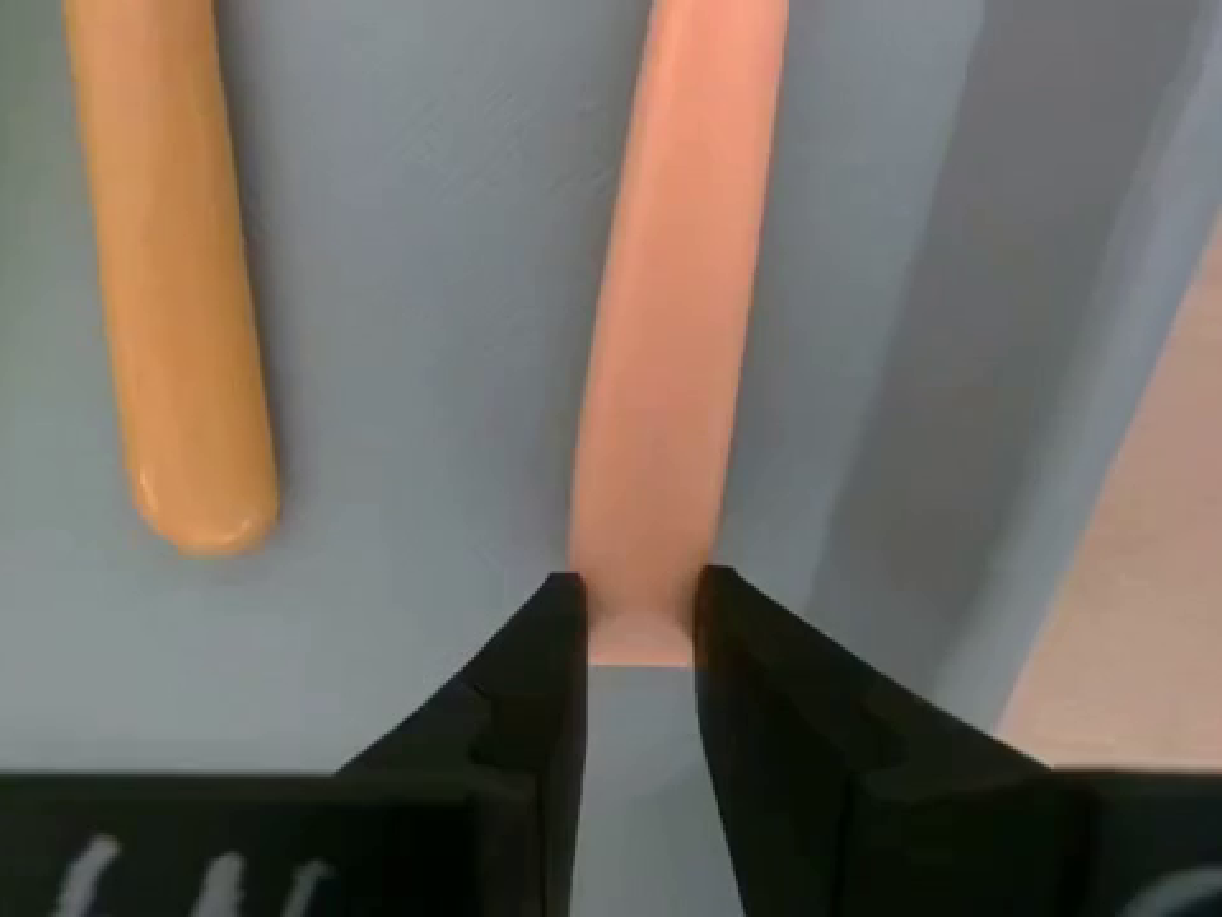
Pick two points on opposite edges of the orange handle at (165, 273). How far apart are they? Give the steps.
Real span ~ 1.8 cm
Edge pixels: (100, 283), (244, 263)
Span in the image = sqrt((244 - 100)**2 + (283 - 263)**2) = 145 px
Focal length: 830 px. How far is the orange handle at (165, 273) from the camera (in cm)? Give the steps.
Depth = focal length * real span / span in the image = 830 * 1.8 / 145 = 10.3 cm
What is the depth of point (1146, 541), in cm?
12.5
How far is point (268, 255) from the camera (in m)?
0.107
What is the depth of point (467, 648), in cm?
13.3
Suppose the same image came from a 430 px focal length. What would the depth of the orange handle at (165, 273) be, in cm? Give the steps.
Depth = focal length * real span / span in the image = 430 * 1.8 / 145 = 5.3 cm
